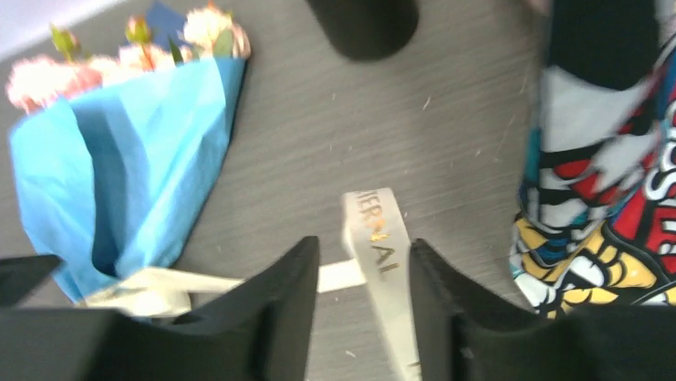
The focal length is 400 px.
1. I'd like to know the width of the blue paper at 119,152.
233 mm
